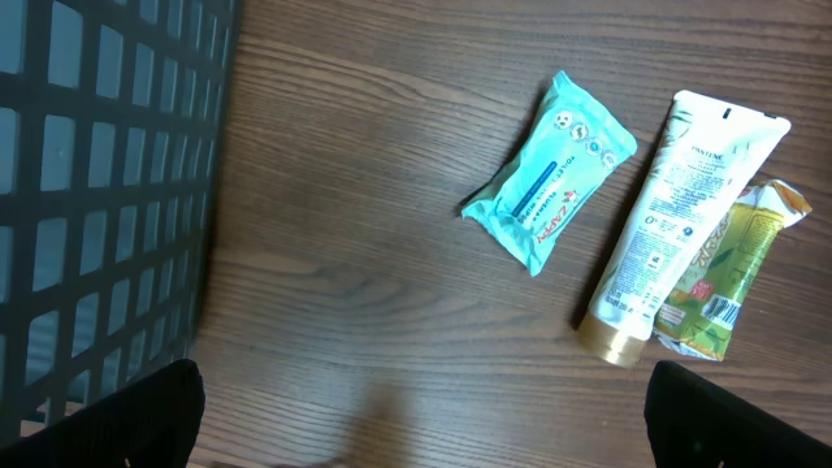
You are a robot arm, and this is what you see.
Give me the fingertip distance to the white tube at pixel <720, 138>. In m, please. Number only. -> 0.327
sideways move needed to align with the teal wipes pack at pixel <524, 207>? In m, please. -> 0.078 to the right
Would you say the green tea packet at pixel <697, 316> is less than 0.1m from the gripper's fingertips? (yes/no) -> No.
What's the approach distance from the fingertips to the teal wipes pack? In m, please. Number only. -> 0.217
